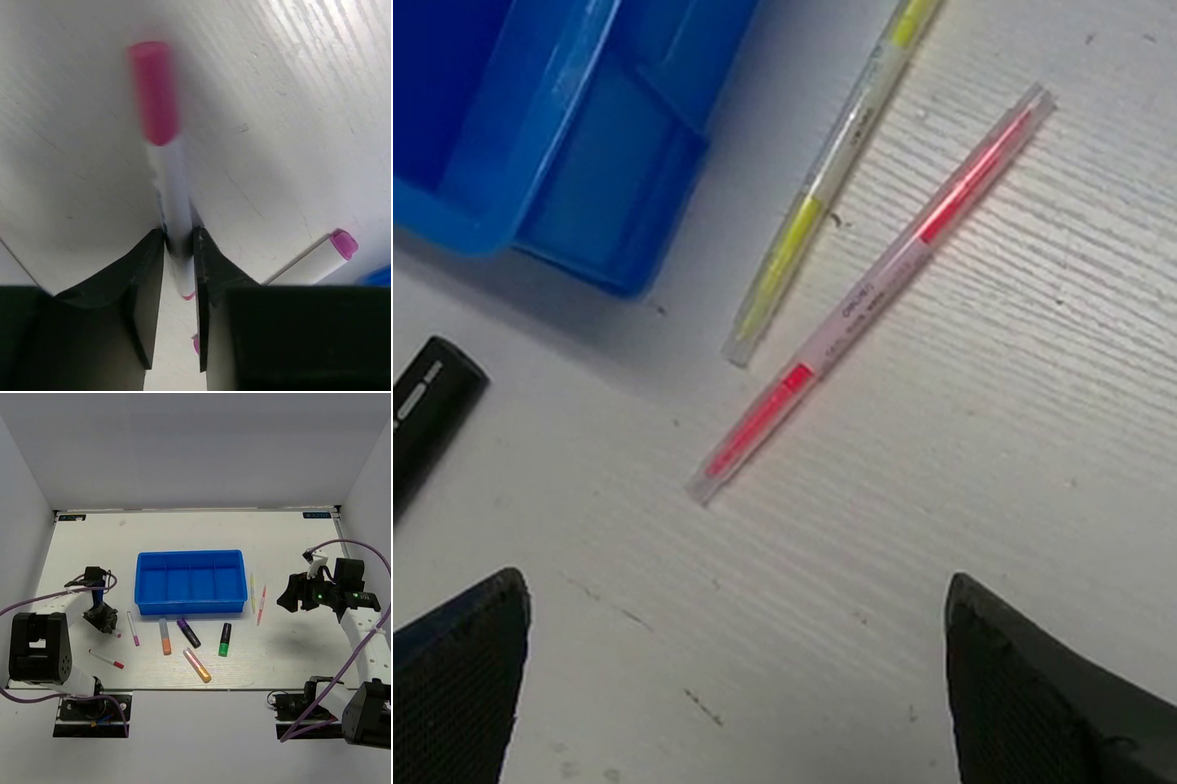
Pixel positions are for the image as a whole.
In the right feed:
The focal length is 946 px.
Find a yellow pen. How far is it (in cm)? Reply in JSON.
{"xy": [857, 126], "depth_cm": 27.1}
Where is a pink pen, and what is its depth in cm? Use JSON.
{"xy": [875, 294], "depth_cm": 26.8}
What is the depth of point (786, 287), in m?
0.28
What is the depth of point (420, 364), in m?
0.31
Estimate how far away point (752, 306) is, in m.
0.28
